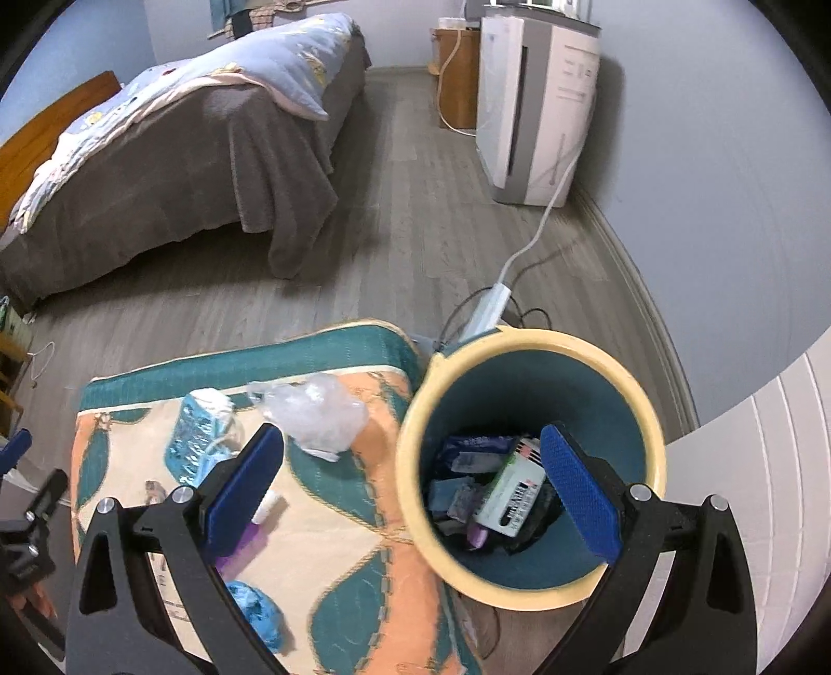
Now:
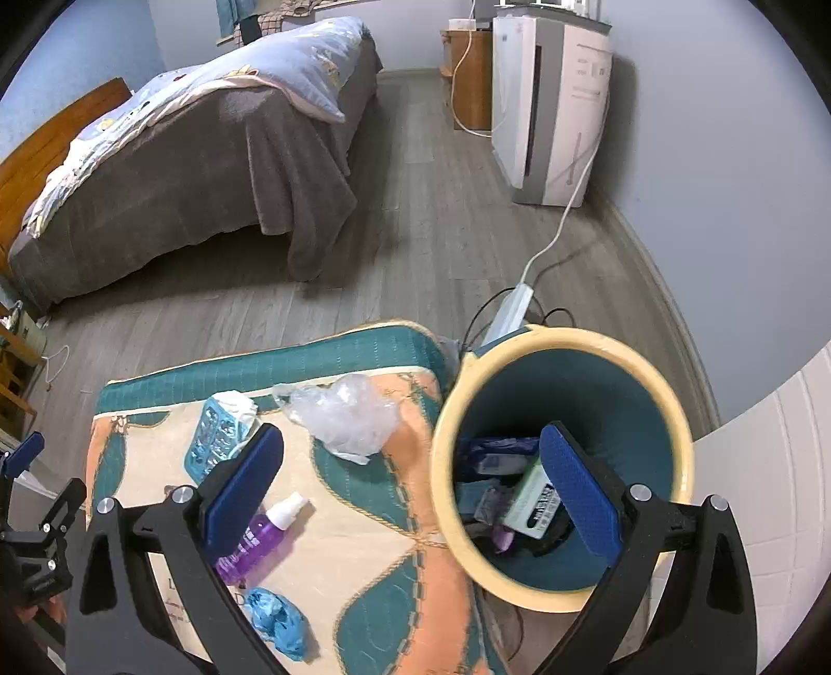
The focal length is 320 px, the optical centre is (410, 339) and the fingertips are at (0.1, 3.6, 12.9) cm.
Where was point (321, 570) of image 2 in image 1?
[294, 564]
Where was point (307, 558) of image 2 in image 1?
[281, 552]
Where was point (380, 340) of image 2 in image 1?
[351, 340]
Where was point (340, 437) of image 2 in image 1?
[310, 434]
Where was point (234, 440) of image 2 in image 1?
[210, 436]
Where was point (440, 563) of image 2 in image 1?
[408, 559]
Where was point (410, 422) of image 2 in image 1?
[379, 420]
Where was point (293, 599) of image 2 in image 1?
[268, 593]
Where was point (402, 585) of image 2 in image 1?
[371, 580]
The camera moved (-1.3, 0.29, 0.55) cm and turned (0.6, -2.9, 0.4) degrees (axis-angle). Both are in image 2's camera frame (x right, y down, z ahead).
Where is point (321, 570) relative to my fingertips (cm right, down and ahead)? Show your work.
In image 1: (294, 564)
Lens distortion: too large to triangulate
Depth by eye ≈ 21.2 cm
Right of the camera ≈ -7.6 cm
Down from the camera ≈ 19.6 cm
Offset = (right, down, depth) − fingertips = (-7.6, 19.6, 21.2) − (0.1, 3.6, 12.9) = (-7.7, 16.0, 8.3) cm
Between the fingers? no
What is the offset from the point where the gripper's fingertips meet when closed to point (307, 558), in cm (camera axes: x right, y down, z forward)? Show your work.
In image 1: (281, 552)
Lens distortion: too large to triangulate
Depth by eye ≈ 21.9 cm
Right of the camera ≈ -8.9 cm
Down from the camera ≈ 19.0 cm
Offset = (right, down, depth) − fingertips = (-8.9, 19.0, 21.9) − (0.1, 3.6, 12.9) = (-9.0, 15.4, 9.0) cm
Between the fingers? no
